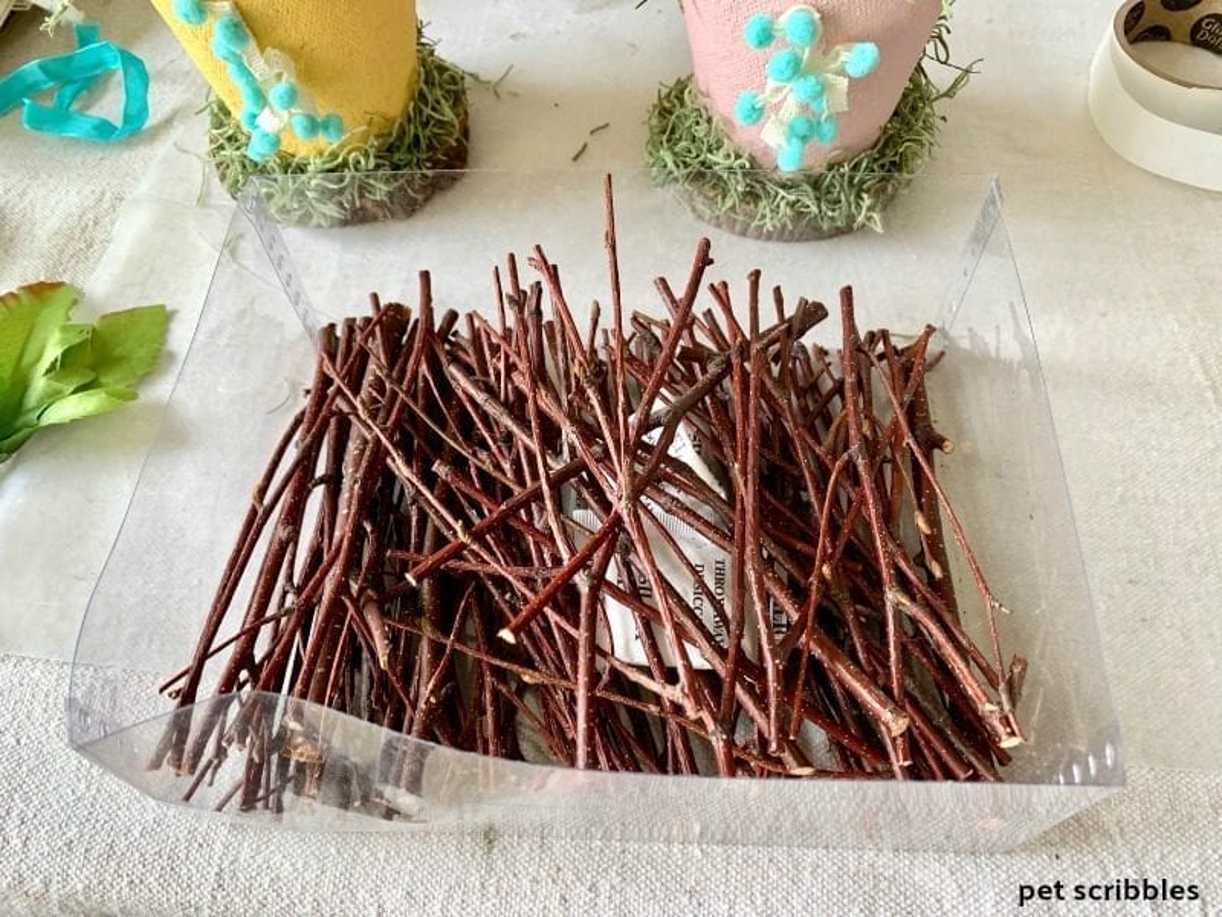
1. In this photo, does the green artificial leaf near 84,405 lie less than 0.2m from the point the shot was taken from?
no
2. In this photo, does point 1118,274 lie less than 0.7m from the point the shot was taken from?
yes
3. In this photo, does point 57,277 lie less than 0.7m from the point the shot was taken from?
yes
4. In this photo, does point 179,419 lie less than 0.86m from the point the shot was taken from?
yes
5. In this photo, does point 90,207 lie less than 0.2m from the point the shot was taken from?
no
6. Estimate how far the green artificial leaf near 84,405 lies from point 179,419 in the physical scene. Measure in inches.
1.4in
